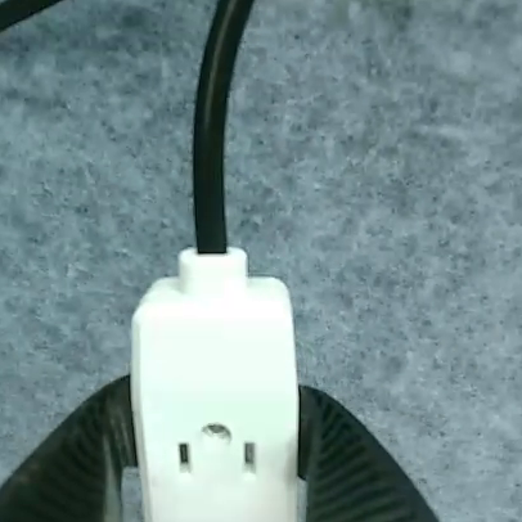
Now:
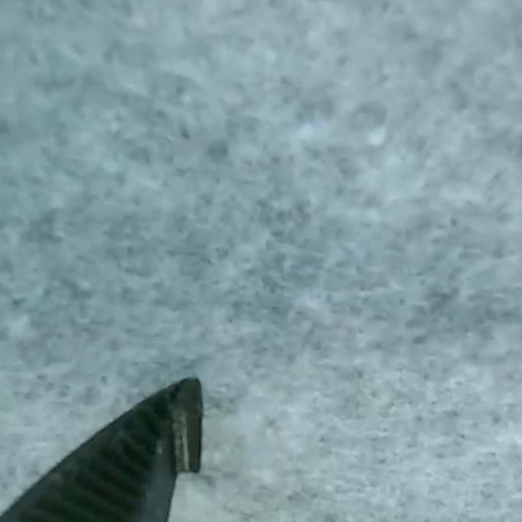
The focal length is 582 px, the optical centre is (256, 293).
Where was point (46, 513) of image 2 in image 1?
on the gripper
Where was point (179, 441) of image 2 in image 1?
on the gripper
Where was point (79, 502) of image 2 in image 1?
on the gripper
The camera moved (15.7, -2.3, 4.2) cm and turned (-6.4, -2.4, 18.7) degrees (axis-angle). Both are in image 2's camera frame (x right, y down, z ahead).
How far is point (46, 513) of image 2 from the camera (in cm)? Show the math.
Same point in image 1: it moves with the camera, so can't triangulate
Depth ≈ 8.9 cm
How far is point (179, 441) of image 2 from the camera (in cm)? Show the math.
Same point in image 1: it moves with the camera, so can't triangulate
Depth ≈ 11.8 cm
